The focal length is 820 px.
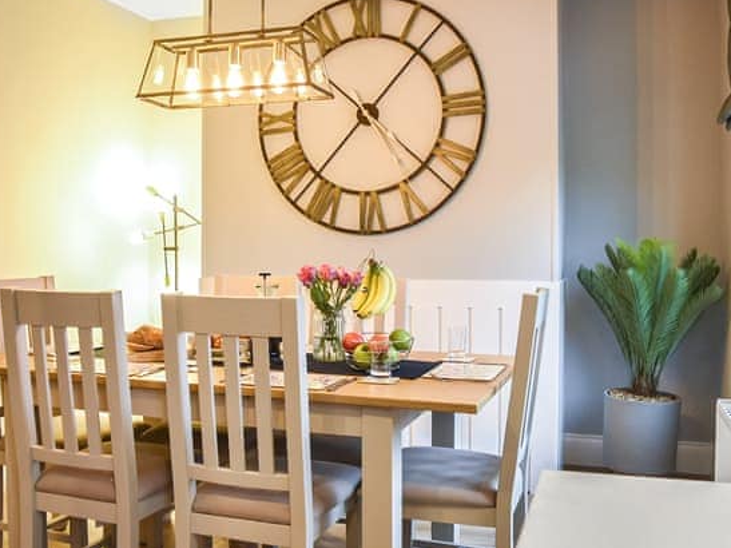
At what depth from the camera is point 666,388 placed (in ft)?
14.1

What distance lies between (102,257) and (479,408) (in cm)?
327

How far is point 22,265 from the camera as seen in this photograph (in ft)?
13.7

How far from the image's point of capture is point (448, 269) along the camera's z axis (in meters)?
4.09

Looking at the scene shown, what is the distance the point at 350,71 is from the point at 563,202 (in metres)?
1.29

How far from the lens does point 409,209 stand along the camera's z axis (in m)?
4.09

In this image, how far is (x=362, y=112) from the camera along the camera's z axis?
4.11m

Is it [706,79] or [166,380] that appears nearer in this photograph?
[166,380]

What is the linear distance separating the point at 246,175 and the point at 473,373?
215cm

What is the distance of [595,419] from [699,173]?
138cm

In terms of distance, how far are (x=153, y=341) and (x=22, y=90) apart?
1.99 meters

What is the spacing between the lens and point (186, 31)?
5.18m

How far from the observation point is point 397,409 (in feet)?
7.39

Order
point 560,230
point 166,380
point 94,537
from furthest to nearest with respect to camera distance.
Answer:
point 560,230 → point 94,537 → point 166,380

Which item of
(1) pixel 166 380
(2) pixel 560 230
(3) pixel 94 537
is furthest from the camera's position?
(2) pixel 560 230

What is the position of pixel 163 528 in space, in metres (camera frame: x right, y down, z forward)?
(-0.80, 1.00, 3.24)

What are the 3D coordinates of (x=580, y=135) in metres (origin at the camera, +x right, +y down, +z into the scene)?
(1.14, -0.73, 4.39)

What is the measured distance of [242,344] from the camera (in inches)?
115

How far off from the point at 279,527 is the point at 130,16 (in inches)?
150

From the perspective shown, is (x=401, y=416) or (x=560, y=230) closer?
(x=401, y=416)

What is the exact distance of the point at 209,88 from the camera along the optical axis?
2966mm

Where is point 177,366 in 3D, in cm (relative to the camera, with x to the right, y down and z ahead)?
(-51, 25, 222)

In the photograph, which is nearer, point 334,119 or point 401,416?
point 401,416
